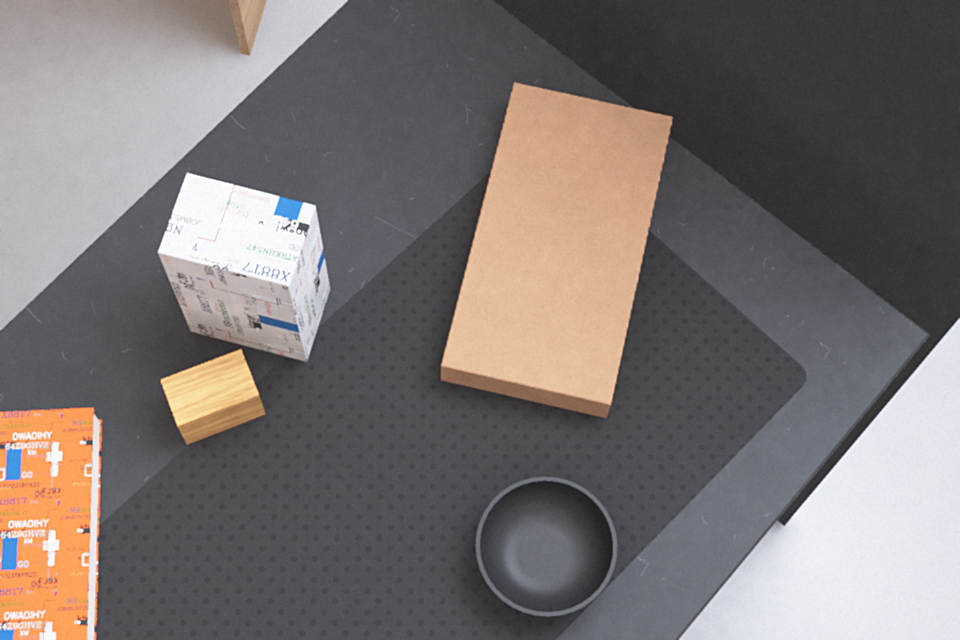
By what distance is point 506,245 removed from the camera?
1265mm

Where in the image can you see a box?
(557, 251)

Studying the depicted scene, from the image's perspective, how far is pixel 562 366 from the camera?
1231 millimetres

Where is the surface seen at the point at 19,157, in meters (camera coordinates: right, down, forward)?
(-0.665, -0.235, 2.350)

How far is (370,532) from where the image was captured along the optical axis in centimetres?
121.9

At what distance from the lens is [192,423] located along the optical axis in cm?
120.2

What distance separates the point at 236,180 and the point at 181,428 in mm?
227

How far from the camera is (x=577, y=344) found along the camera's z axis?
4.060 feet

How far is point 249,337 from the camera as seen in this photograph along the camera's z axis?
1.246 m

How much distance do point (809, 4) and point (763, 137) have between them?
21.6 cm

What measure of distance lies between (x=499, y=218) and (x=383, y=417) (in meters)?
0.180

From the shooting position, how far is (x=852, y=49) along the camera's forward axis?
1.249 meters

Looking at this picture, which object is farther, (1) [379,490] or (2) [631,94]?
(2) [631,94]

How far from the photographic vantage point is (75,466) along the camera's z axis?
1.200 metres

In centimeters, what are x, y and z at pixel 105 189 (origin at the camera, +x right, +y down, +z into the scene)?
(-53.8, -18.7, 233.5)

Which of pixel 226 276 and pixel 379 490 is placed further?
pixel 379 490

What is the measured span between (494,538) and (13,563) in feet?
1.146

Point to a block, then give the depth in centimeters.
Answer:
[213, 397], 120.3 centimeters

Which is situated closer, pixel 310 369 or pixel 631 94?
pixel 310 369
